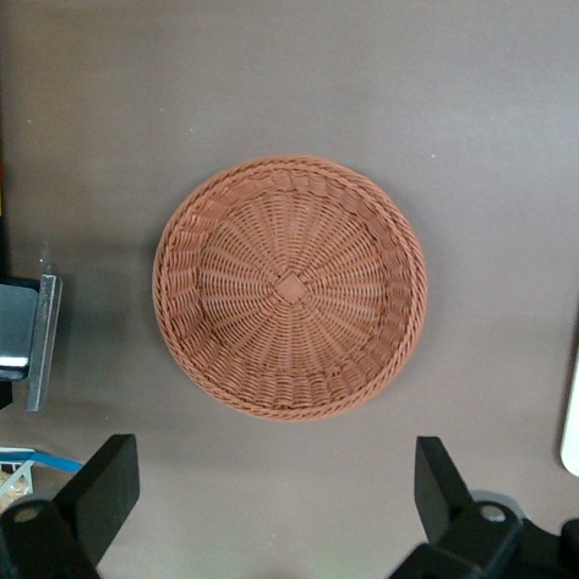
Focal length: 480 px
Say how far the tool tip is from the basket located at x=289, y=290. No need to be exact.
39 centimetres
